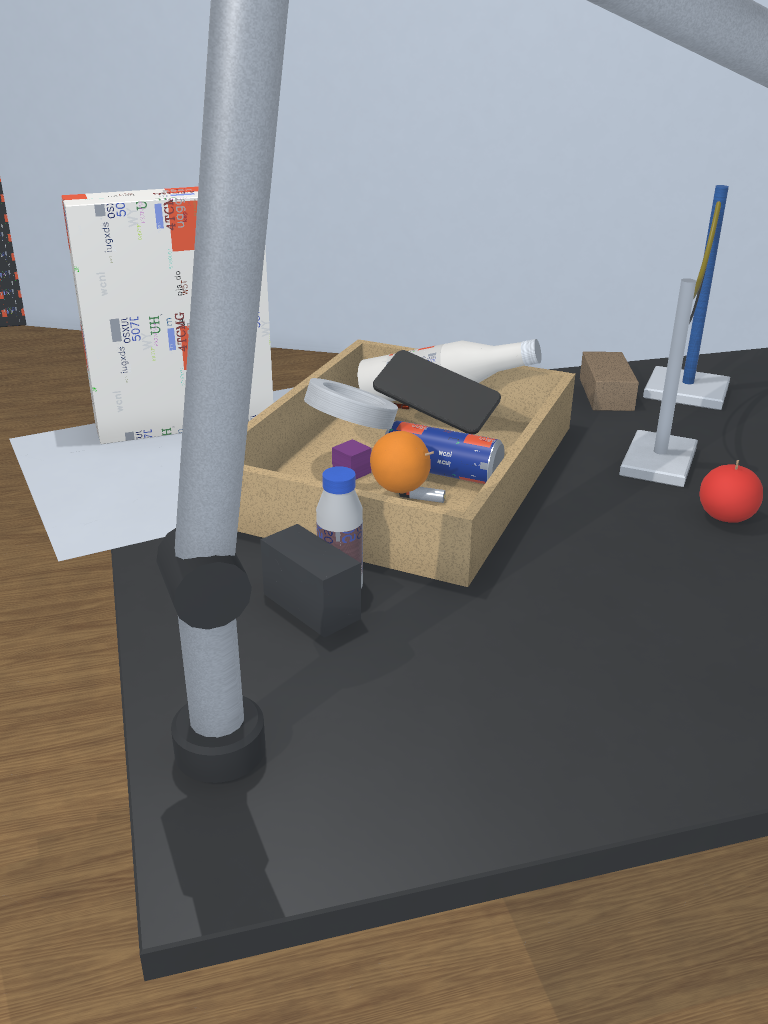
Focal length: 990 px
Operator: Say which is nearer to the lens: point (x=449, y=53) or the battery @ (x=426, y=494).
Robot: The battery @ (x=426, y=494).
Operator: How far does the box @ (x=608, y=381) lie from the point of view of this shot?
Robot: 1.30 meters.
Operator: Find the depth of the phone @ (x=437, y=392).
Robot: 1.17 meters.
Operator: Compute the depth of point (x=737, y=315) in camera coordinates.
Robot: 3.32 meters.
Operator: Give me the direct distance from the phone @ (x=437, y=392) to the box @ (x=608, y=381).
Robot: 0.27 meters.
